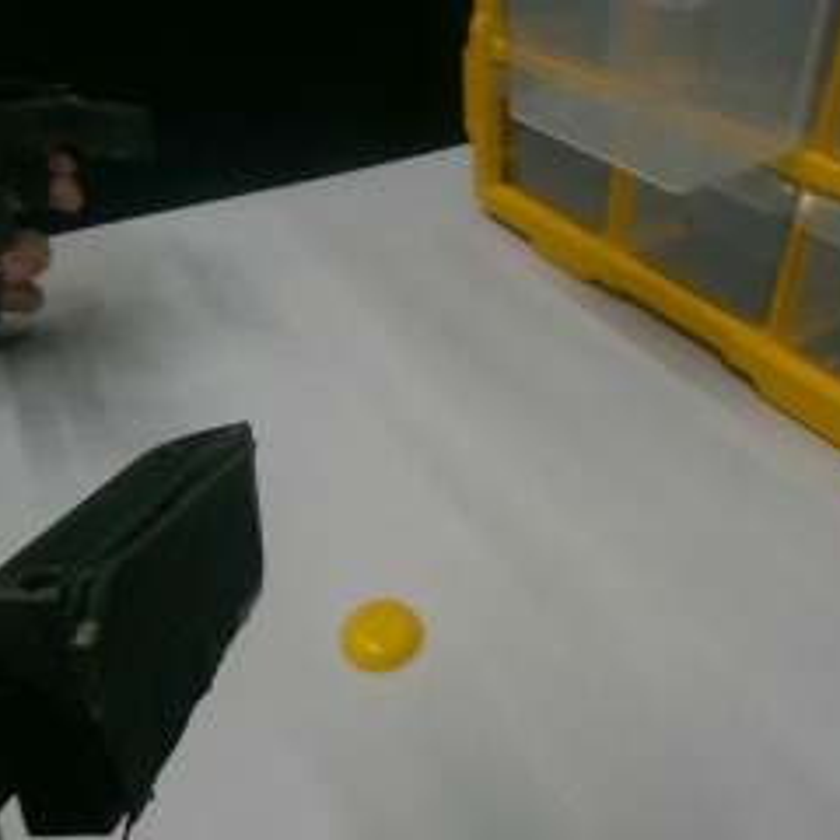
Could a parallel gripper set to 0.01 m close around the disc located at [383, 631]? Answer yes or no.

no

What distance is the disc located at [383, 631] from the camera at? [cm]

27.4 cm

